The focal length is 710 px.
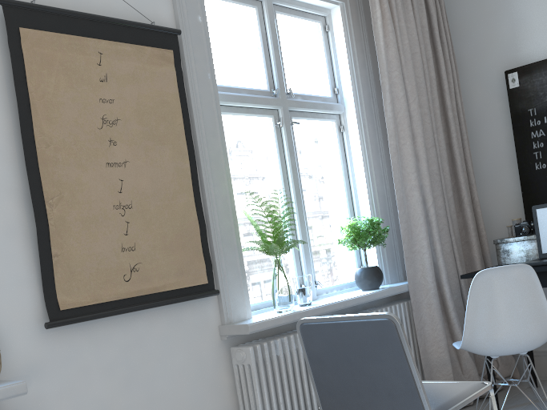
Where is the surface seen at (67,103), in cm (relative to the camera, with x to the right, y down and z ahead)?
(-74, -36, 266)

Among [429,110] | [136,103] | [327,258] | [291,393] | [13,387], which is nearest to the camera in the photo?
[13,387]

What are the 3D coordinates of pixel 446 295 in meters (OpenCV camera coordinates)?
(0.97, 0.50, 3.89)

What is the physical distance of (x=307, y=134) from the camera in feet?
12.7

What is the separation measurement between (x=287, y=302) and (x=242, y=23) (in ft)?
4.68

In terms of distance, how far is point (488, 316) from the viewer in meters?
3.08

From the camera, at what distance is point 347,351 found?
227 cm

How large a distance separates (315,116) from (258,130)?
45 cm

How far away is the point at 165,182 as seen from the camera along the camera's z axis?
2924 mm

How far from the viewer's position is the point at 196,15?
322cm

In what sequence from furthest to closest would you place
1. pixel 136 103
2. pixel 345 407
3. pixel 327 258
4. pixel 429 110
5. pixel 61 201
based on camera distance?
1. pixel 429 110
2. pixel 327 258
3. pixel 136 103
4. pixel 61 201
5. pixel 345 407

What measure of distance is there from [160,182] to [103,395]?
0.86 meters

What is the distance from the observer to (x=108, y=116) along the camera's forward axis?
2.78 m

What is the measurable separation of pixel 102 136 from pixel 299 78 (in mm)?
1457

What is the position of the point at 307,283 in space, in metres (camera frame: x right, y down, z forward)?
(0.16, 0.38, 3.37)

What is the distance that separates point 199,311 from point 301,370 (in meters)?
0.57

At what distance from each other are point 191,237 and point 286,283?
20.6 inches

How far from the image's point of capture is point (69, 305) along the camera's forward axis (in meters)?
2.54

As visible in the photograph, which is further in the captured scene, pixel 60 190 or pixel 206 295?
pixel 206 295

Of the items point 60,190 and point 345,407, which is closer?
point 345,407

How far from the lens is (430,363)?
3.85 m

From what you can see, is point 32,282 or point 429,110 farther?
point 429,110

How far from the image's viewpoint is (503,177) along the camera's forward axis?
437 cm
